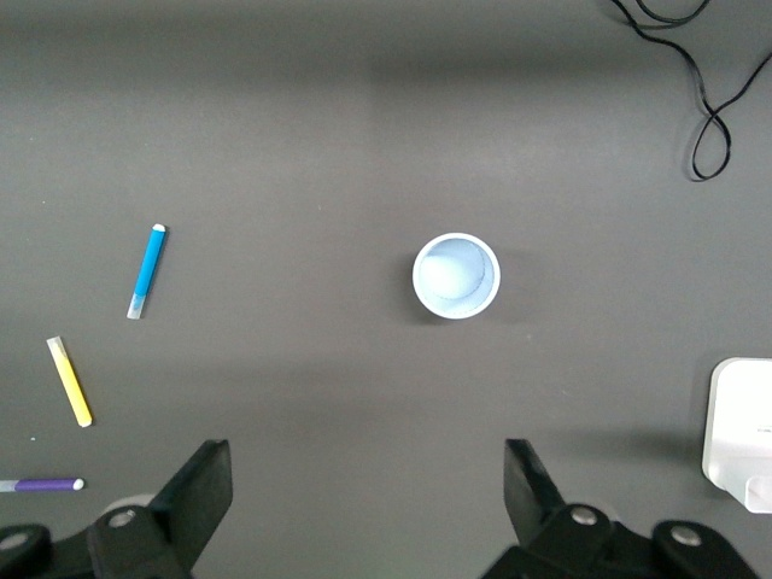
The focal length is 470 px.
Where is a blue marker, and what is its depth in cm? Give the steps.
Position in the image: (147, 270)
Edge pixels: (132, 319), (160, 224)
Size in pixels = √((160 − 132)² + (319 − 224)²) = 99 px
Actual size ≈ 13.7 cm
Depth = focal length × actual size ÷ size in pixels = 470 × 13.7 ÷ 99 = 65.0 cm
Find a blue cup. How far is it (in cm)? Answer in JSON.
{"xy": [456, 275], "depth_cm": 57.4}
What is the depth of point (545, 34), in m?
0.541
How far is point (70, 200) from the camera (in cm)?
61.8
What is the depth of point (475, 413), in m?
0.610
